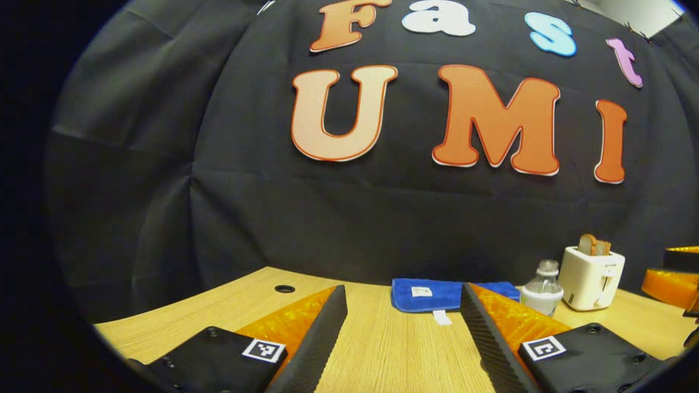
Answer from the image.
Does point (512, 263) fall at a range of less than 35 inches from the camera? yes
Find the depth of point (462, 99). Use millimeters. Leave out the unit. 520
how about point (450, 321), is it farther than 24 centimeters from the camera yes
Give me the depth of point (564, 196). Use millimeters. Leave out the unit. 433
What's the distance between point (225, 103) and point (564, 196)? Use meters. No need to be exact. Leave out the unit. 1.04
